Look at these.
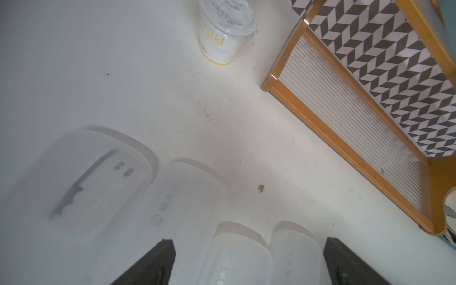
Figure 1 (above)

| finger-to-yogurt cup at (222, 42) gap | 203 mm |
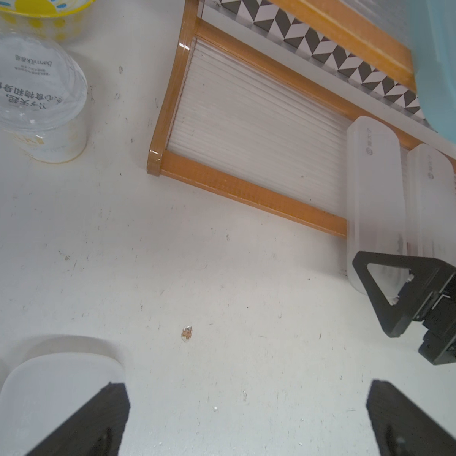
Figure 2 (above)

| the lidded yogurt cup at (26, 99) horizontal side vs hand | left |
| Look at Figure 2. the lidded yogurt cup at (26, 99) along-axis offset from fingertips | 134 mm |
